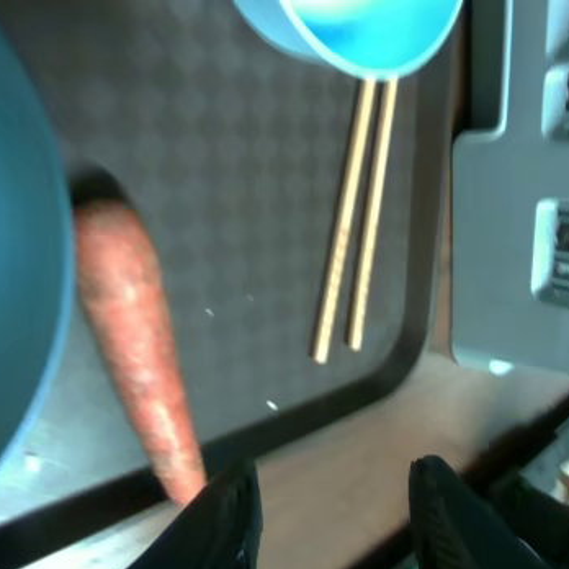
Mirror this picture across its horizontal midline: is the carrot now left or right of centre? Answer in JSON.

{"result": "left"}

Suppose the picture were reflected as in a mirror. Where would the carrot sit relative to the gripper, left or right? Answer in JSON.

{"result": "right"}

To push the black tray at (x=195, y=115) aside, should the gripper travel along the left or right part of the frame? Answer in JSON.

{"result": "left"}

